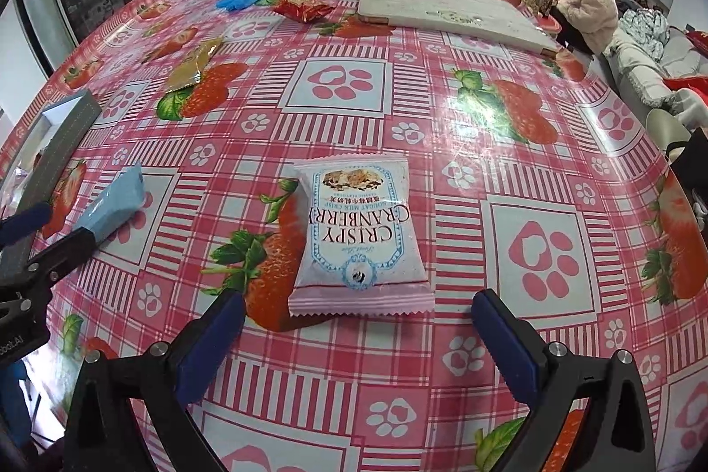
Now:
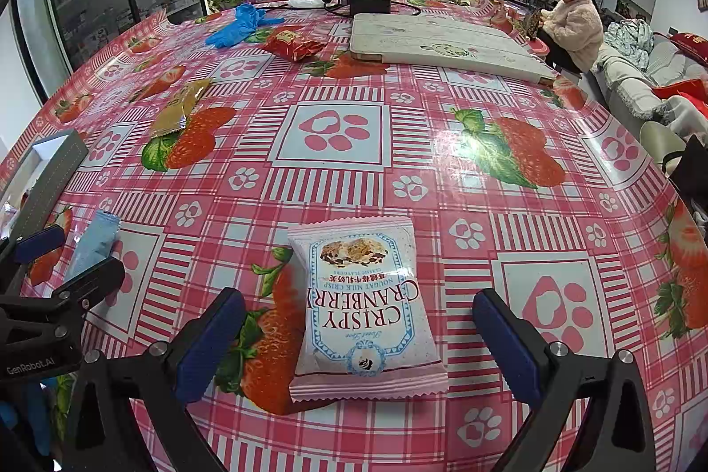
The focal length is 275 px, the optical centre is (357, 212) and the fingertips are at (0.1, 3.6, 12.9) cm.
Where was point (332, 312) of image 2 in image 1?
[330, 228]
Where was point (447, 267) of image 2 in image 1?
[438, 202]
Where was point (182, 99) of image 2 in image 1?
[195, 57]
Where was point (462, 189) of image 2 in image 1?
[456, 137]
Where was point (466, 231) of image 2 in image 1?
[458, 173]
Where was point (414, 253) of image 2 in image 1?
[407, 185]
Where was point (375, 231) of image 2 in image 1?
[373, 164]
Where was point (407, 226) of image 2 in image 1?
[402, 162]
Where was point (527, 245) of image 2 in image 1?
[516, 191]
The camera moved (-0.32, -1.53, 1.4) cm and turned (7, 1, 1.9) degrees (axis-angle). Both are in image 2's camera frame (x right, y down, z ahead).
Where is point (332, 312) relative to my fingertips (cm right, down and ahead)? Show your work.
Match in image 1: (330, 228)
Lens distortion: too large to triangulate
Estimated depth ≈ 9.1 cm
Right of the camera ≈ -0.9 cm
Down from the camera ≈ 3.5 cm
From the fingertips = (right, down, depth) - fingertips = (-0.9, 3.5, 9.1) - (0.1, 3.6, 12.9) = (-1.0, -0.1, -3.8) cm
Between the fingers? maybe
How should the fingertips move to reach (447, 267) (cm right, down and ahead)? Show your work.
Match in image 1: (438, 202)
Lens distortion: too large to triangulate
Estimated depth ≈ 12.0 cm
Right of the camera ≈ 4.1 cm
Down from the camera ≈ 2.6 cm
From the fingertips = (right, down, depth) - fingertips = (4.1, 2.6, 12.0) - (0.1, 3.6, 12.9) = (4.0, -1.0, -0.9) cm
Between the fingers? maybe
